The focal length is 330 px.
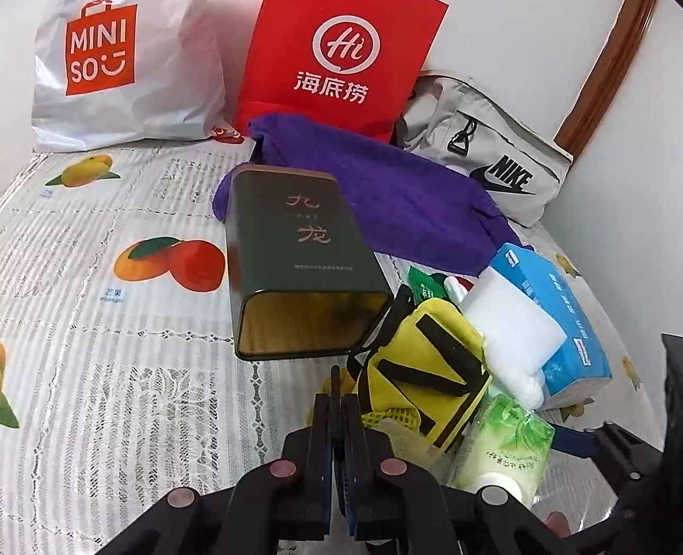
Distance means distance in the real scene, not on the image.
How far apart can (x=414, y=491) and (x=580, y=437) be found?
0.189 meters

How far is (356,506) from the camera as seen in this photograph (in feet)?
0.192

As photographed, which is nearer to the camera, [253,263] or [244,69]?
[253,263]

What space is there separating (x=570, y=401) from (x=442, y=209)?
28.4 cm

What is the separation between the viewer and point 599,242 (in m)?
0.581

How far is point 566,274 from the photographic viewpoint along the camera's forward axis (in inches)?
18.77

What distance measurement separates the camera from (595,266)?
1.934ft

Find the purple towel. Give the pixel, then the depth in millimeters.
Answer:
[392,190], 396 millimeters

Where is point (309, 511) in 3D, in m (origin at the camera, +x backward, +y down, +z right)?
(-0.058, 0.051, -0.007)

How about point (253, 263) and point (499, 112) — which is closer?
point (253, 263)

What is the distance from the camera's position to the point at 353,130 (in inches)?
16.91

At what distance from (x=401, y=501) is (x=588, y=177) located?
33.80 inches

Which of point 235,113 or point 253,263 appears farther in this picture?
point 235,113

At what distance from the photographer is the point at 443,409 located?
0.173 m

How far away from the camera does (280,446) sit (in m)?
0.148

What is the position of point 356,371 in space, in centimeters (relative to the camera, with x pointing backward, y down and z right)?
(-17.8, 5.3, 0.9)

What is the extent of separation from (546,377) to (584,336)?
5.9 centimetres

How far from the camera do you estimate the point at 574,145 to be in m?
0.609

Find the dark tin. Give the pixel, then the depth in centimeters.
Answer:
[301, 265], 15.7 centimeters
